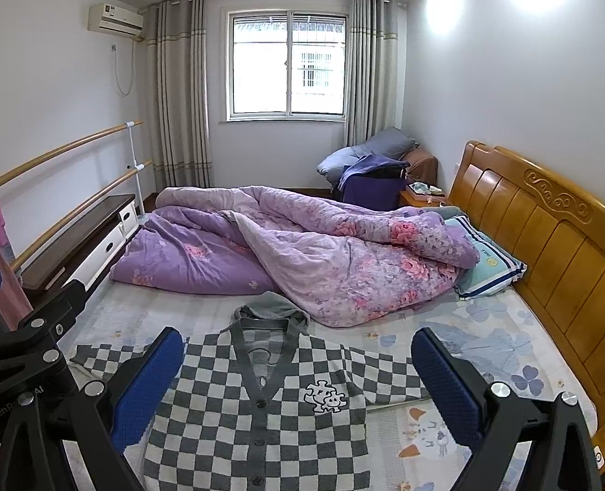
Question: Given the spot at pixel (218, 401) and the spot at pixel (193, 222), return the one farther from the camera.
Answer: the spot at pixel (193, 222)

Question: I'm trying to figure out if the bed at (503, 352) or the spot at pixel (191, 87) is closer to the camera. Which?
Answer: the bed at (503, 352)

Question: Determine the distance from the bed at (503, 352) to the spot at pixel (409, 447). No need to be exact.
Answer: 54 cm

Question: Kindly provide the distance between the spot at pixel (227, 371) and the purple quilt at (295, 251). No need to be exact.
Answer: 52 cm

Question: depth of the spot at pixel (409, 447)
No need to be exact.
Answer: 54 cm

